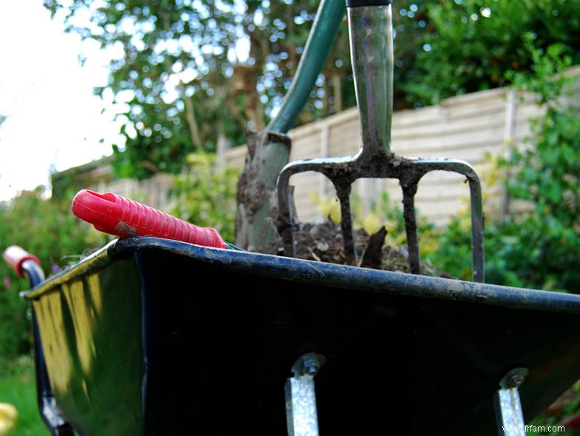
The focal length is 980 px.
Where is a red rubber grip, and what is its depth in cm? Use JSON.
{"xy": [138, 219], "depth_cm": 75.8}
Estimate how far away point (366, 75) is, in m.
0.870
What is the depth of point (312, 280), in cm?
76.3
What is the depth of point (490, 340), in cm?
85.7
